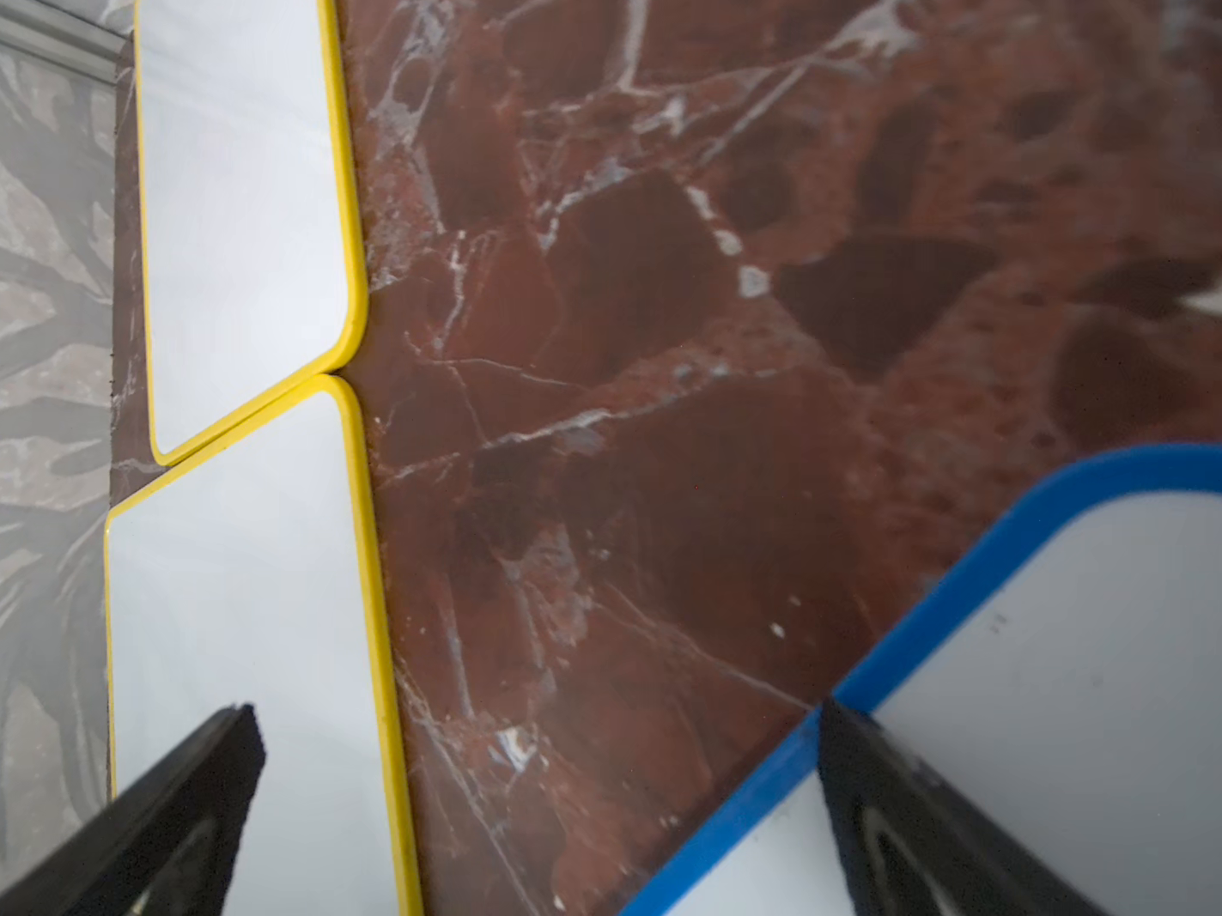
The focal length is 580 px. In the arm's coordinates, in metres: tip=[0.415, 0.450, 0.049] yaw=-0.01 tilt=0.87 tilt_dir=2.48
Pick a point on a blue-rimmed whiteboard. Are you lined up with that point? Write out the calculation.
Blue-rimmed whiteboard: at (1129, 674)
Spot straight below the gripper: (661, 663)
Gap right in the image ≈ 0.070 m
Gap up in the image ≈ 0.018 m
Image right, in the arm's axes = (cos(yaw), sin(yaw)) = (cos(-0.01), sin(-0.01)) = (1.000, -0.010)
Image up, in the arm's axes = (-sin(yaw), cos(yaw)) = (0.010, 1.000)
Move = gap right · image right + gap up · image up = 0.070 · (1.000, -0.010) + 0.018 · (0.010, 1.000) = (0.070, 0.017) m
Goal = tip + move = (0.415, 0.450) + (0.070, 0.017) = (0.485, 0.467) m
Distance to move = √(0.070² + 0.017²) = 0.072 m
Lined up (within 0.02 m)? 0.072 ≥ 0.02, so no
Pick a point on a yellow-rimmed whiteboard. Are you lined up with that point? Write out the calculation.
Yellow-rimmed whiteboard: at (253, 252)
Spot straight below the gripper: (661, 663)
Gap right in the image ≈ -0.194 m
Gap up in the image ≈ 0.113 m
Image right, in the arm's axes = (cos(yaw), sin(yaw)) = (cos(-0.01), sin(-0.01)) = (1.000, -0.010)
Image up, in the arm's axes = (-sin(yaw), cos(yaw)) = (0.010, 1.000)
Move = gap right · image right + gap up · image up = -0.194 · (1.000, -0.010) + 0.113 · (0.010, 1.000) = (-0.193, 0.115) m
Goal = tip + move = (0.415, 0.450) + (-0.193, 0.115) = (0.222, 0.565) m
Distance to move = √((-0.193)² + 0.115²) = 0.225 m
Lined up (within 0.02 m)? 0.225 ≥ 0.02, so no
